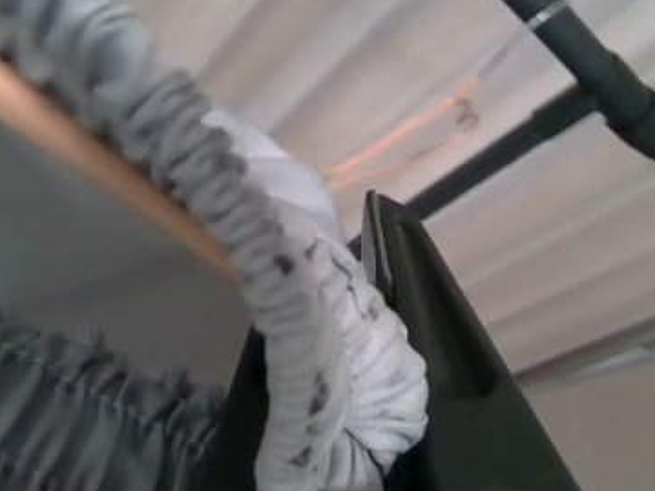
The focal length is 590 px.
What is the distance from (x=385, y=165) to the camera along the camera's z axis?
3.978 ft

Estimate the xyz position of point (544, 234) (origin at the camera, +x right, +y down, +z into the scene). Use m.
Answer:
(0.486, -0.026, 1.352)

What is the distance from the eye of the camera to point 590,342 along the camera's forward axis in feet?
5.236

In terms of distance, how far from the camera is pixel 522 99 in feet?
3.639

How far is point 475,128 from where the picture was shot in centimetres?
117.0

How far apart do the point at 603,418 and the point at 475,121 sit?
2.321 feet

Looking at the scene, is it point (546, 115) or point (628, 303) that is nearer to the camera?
point (546, 115)

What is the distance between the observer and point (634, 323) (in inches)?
59.87

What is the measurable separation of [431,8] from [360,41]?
134mm

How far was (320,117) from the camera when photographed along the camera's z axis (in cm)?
118.6

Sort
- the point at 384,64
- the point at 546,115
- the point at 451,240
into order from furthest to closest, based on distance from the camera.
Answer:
1. the point at 451,240
2. the point at 384,64
3. the point at 546,115

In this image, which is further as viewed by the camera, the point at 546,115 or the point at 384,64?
the point at 384,64

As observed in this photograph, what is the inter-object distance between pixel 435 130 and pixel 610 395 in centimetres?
70.3

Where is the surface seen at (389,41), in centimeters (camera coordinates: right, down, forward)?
(11.0, -36.4, 104.9)

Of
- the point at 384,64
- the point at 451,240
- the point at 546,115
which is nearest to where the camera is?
the point at 546,115

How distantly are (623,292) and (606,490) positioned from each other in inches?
18.39

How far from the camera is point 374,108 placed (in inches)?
45.74

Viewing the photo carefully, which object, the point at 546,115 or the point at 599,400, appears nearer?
the point at 546,115

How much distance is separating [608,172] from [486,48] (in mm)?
382

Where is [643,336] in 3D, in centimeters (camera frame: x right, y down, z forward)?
(77.3, 22.3, 148.6)

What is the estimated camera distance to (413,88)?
1119 millimetres

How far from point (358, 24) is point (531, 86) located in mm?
341

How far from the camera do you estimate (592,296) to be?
1.478 meters
